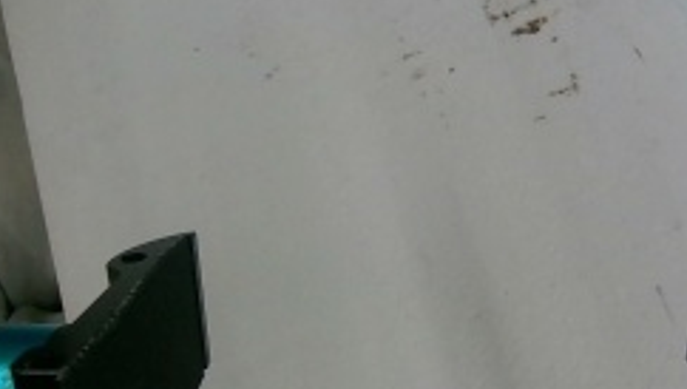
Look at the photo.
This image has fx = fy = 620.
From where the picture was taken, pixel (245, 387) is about 25.3 cm away.
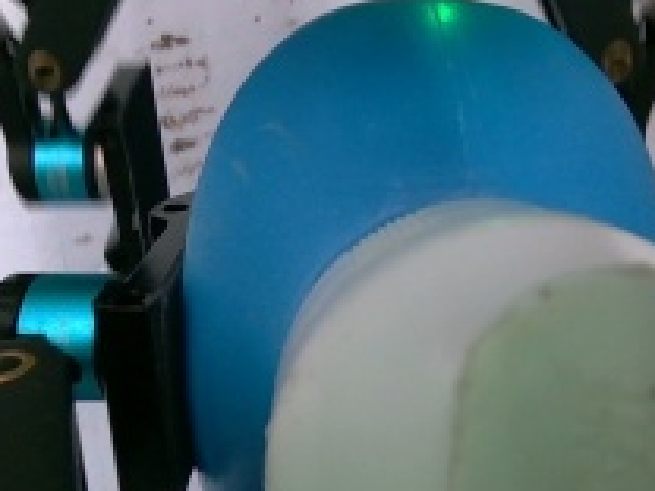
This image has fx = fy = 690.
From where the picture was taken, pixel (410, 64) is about 7.8 cm away.
